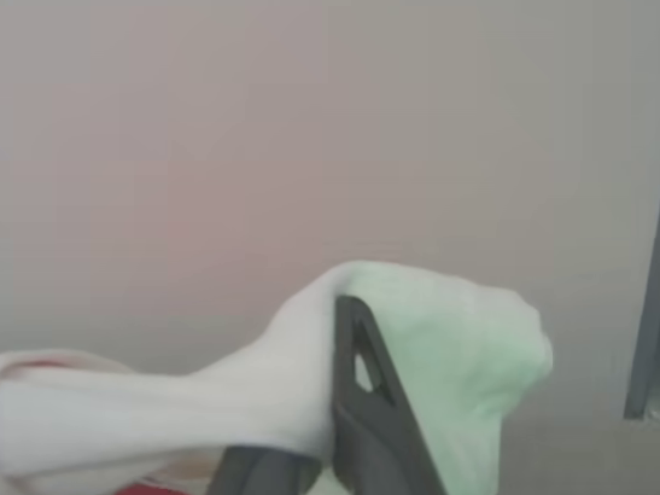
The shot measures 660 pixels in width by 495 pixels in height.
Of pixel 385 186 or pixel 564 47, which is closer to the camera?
pixel 564 47

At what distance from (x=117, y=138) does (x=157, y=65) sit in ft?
0.214

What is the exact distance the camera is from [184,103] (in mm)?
397

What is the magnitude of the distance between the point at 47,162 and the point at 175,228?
0.342 feet

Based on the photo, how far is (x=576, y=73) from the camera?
0.359m

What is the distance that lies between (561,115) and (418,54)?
0.098 meters

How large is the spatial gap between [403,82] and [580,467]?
0.238 metres

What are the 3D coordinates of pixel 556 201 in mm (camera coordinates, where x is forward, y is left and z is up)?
(407, -152, 31)

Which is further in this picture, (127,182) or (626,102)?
(127,182)

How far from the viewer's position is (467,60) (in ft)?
1.180

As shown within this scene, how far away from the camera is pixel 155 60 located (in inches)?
15.02

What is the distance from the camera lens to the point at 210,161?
0.419 metres

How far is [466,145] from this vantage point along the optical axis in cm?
39.0

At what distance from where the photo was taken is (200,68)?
1.250 ft

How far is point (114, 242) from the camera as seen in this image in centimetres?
46.9

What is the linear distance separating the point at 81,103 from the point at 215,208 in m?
0.117

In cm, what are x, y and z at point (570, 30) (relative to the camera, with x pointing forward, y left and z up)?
(34.6, -14.0, 12.7)

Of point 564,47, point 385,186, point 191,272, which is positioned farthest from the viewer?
point 191,272

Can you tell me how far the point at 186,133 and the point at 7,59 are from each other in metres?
0.128

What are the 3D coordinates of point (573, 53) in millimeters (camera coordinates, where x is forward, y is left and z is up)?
(353, -145, 115)

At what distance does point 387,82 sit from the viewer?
0.373 m

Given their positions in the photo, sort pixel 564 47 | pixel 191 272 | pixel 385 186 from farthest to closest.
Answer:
1. pixel 191 272
2. pixel 385 186
3. pixel 564 47
